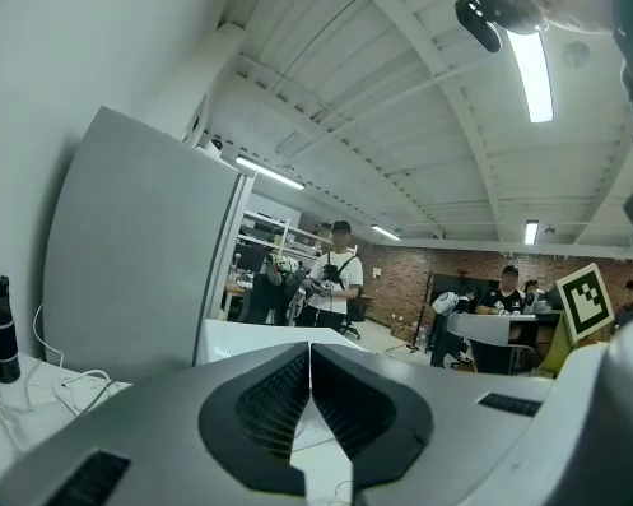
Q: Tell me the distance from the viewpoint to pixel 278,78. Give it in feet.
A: ~4.8 ft.
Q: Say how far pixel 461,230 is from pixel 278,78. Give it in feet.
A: ~15.4 ft.
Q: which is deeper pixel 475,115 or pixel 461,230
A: Pixel 461,230.
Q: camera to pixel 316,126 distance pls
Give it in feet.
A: ~6.8 ft.
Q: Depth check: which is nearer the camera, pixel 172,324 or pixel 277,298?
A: Pixel 172,324.
